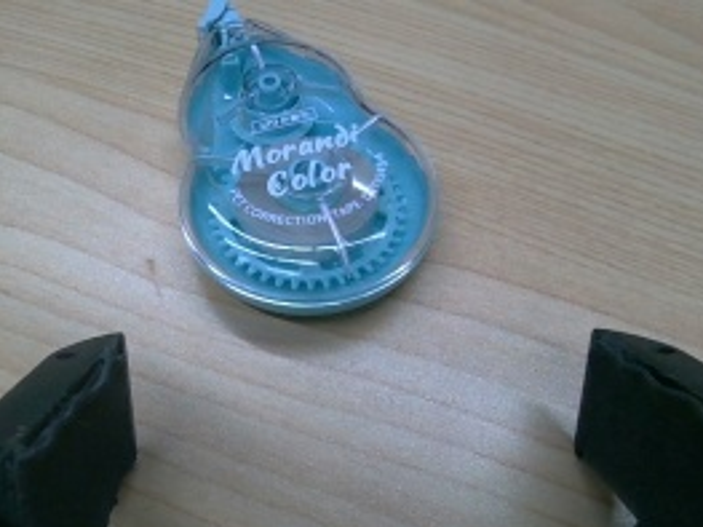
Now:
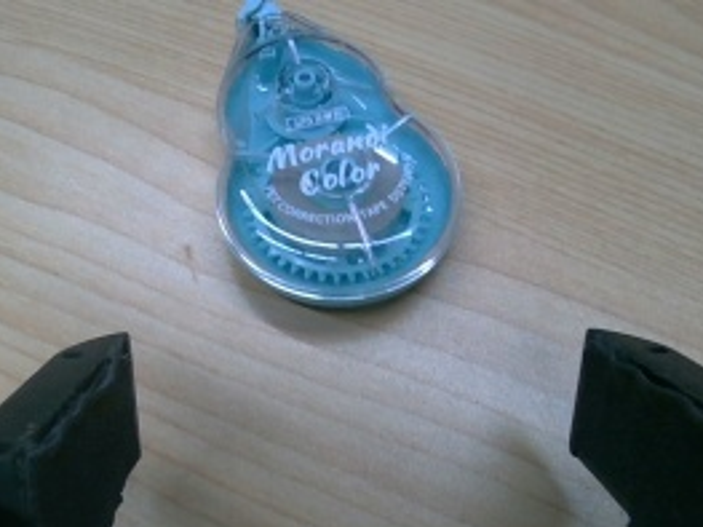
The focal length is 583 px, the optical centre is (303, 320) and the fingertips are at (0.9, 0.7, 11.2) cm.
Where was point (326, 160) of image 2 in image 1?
[294, 161]
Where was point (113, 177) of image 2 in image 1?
[70, 192]
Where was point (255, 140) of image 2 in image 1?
[219, 145]
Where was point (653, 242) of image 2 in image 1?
[639, 237]
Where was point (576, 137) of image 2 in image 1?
[551, 137]
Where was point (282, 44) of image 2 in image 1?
[244, 49]
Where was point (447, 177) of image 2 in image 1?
[423, 178]
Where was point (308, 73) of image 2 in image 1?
[273, 76]
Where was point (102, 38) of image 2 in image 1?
[59, 54]
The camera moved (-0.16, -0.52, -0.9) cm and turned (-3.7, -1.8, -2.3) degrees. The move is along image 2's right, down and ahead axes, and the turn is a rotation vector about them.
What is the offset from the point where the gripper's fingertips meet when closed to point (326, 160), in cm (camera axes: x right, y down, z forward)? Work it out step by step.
Same point in image 1: (294, 161)
Lens distortion: small
With the camera's turn undone = (294, 161) rotated by (3.7, 1.8, 2.3) degrees = (320, 120)
Shift in y = 120 - 160 = -40 px
Pixels from centre = 120 - 320 = -200 px
Depth = (focal length × move down - pixels from centre × move ahead) / shift = (583 × (-0.52) - (-200) × (-0.9)) / (-40) = (-303.16 - 180) / (-40) = -483.16 / (-40) = 12.1 cm
Right of the camera = (x - centre x) × depth / focal length = (326 - 303) × 12.1 / 583 = 0.5 cm
Down from the camera = (y - centre y) × depth / focal length = (160 - 320) × 12.1 / 583 = -3.3 cm
Offset = (right, down, depth) - fingertips = (0.5, -3.3, 12.1) - (0.9, 0.7, 11.2) = (-0.4, -4.0, 0.9) cm
Between the fingers? no
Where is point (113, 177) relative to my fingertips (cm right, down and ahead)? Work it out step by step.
Same point in image 1: (70, 192)
Lens distortion: small
With the camera's turn undone = (70, 192) rotated by (3.7, 1.8, 2.3) degrees = (93, 145)
Shift in y = 145 - 177 = -32 px
Pixels from centre = 145 - 320 = -175 px
Depth = (focal length × move down - pixels from centre × move ahead) / shift = (583 × (-0.52) - (-175) × (-0.9)) / (-32) = (-303.16 - 157.5) / (-32) = -460.66 / (-32) = 14.4 cm
Right of the camera = (x - centre x) × depth / focal length = (113 - 303) × 14.4 / 583 = -4.7 cm
Down from the camera = (y - centre y) × depth / focal length = (177 - 320) × 14.4 / 583 = -3.5 cm
Offset = (right, down, depth) - fingertips = (-4.7, -3.5, 14.4) - (0.9, 0.7, 11.2) = (-5.6, -4.2, 3.2) cm
Between the fingers? no
